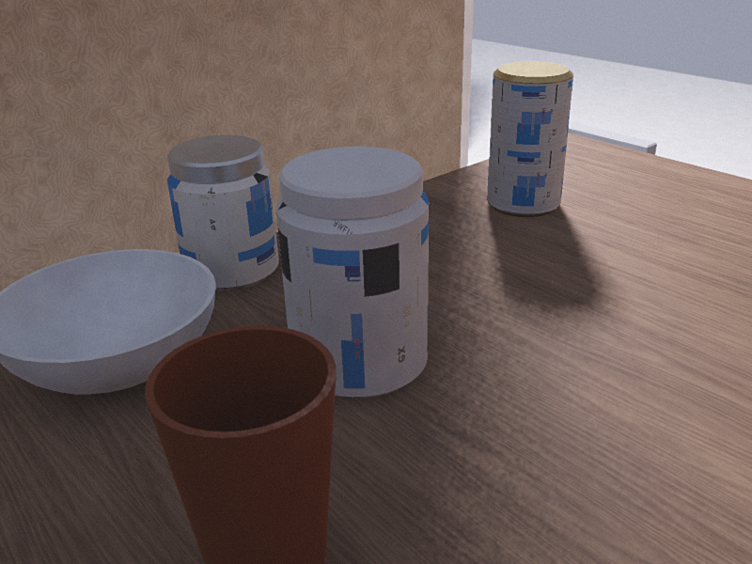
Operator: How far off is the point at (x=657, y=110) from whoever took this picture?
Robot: 4.053 meters.
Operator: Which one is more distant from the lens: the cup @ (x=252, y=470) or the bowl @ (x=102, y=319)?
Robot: The bowl.
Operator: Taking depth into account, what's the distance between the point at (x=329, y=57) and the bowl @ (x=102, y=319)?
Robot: 0.445 meters.
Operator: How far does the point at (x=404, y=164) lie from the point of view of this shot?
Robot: 0.397 meters.
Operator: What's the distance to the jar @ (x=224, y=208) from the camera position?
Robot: 0.505 meters.
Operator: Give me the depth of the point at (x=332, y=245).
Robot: 0.371 meters.
